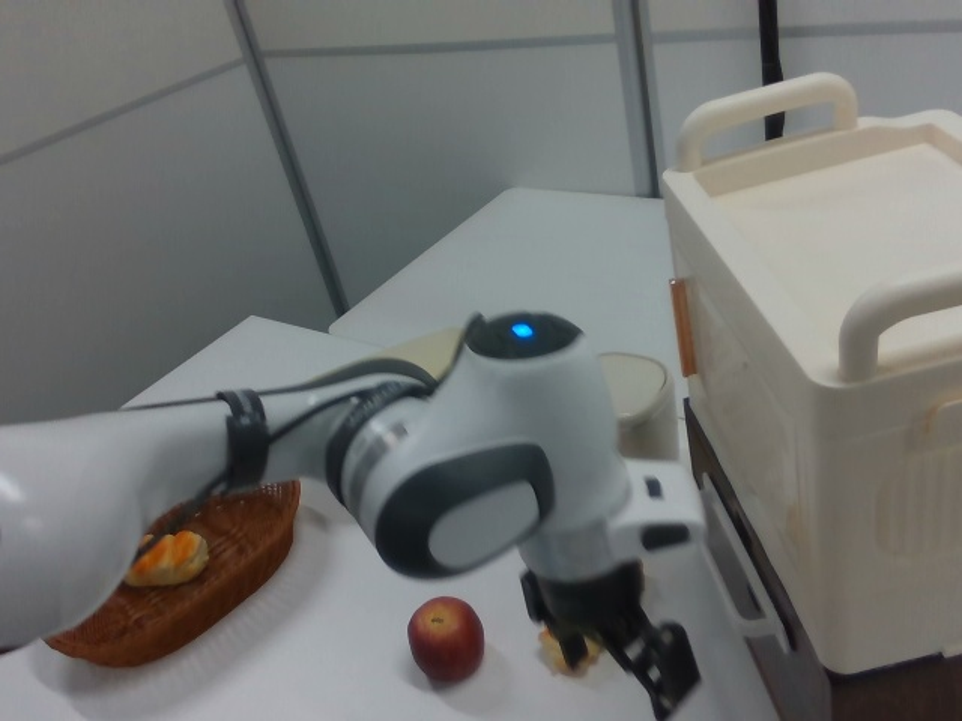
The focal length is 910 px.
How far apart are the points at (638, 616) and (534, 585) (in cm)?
9.5
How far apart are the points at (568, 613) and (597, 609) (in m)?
0.021
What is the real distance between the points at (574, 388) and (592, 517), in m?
0.098
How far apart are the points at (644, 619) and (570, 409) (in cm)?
20.6
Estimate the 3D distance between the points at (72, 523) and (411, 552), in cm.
18.1
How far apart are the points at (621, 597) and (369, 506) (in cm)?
20.9
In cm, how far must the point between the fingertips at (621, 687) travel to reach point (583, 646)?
4.5
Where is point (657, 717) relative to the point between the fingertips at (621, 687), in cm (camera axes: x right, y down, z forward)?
2.1, 0.8, -4.2
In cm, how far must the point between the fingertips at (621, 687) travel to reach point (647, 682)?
7.0
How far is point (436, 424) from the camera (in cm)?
52.9
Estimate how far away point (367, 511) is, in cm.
53.0
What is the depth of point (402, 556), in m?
0.524
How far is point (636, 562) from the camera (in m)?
0.642
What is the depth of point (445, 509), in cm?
51.0
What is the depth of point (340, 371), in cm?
62.0
